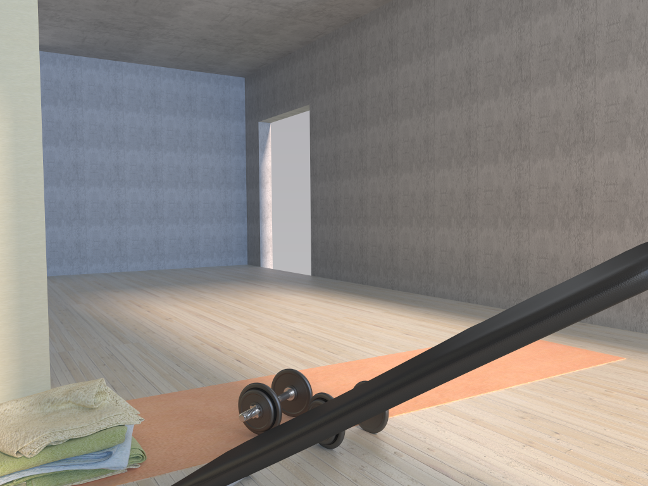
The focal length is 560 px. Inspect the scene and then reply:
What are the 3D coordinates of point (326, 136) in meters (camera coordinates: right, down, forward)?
(0.03, -1.22, 6.41)

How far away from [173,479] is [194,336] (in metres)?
1.91

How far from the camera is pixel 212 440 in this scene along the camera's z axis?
1841 millimetres

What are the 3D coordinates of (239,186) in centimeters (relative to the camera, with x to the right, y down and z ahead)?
(-125, -83, 830)

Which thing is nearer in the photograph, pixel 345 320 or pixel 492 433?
pixel 492 433

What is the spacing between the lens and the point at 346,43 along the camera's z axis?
6.01 m

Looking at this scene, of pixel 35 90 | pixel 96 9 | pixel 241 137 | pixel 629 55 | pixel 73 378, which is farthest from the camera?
pixel 241 137

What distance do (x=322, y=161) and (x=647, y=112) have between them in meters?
3.71

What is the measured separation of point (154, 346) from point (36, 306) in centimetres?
102

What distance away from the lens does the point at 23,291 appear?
220cm

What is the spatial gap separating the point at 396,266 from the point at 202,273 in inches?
114

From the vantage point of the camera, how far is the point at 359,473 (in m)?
1.60

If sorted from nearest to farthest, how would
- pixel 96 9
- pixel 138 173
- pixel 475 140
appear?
pixel 475 140
pixel 96 9
pixel 138 173

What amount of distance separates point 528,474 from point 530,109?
309 cm

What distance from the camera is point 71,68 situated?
7.05 meters

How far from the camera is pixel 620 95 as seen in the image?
3.49 m

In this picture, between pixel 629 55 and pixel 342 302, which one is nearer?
pixel 629 55

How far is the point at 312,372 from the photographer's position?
2622 mm

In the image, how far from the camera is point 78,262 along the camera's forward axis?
7184 mm

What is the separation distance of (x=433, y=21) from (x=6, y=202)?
390 cm

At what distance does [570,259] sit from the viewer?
12.5 ft

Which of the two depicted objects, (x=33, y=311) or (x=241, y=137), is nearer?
(x=33, y=311)

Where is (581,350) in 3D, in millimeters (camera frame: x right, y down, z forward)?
(1369, 574, 2986)
